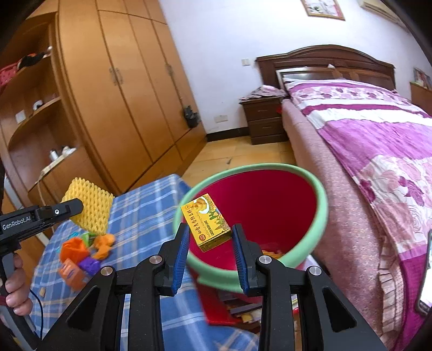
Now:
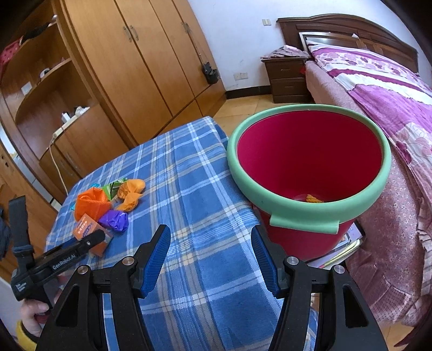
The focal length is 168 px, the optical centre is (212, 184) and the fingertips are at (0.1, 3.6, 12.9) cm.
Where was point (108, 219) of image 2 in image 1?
[85, 264]
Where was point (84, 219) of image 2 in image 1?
[68, 263]
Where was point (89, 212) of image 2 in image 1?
[71, 257]
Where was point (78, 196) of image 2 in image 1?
[63, 244]
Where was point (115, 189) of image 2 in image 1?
[92, 239]
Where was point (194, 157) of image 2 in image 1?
[154, 218]
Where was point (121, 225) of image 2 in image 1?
[95, 270]
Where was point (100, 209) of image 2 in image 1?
[80, 256]
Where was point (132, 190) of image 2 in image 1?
[104, 242]
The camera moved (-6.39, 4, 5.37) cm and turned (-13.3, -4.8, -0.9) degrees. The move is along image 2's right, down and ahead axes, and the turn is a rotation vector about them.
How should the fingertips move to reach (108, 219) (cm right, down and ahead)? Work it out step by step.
Same point in image 1: (85, 264)
Lens distortion: too large to triangulate
Depth: about 23.4 cm
Right of the camera: about -17.3 cm
Down from the camera: about 5.8 cm
Offset = (right, down, depth) - fingertips = (-17.3, 5.8, 23.4) - (0.1, 3.6, 12.9) = (-17.4, 2.2, 10.5) cm
Between the fingers? no
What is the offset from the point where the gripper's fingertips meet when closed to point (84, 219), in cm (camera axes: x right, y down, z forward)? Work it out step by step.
Same point in image 1: (68, 263)
Lens distortion: too large to triangulate
Depth: about 20.3 cm
Right of the camera: about -20.2 cm
Down from the camera: about 5.5 cm
Offset = (right, down, depth) - fingertips = (-20.2, 5.5, 20.3) - (0.1, 3.6, 12.9) = (-20.3, 1.9, 7.4) cm
Between the fingers? no
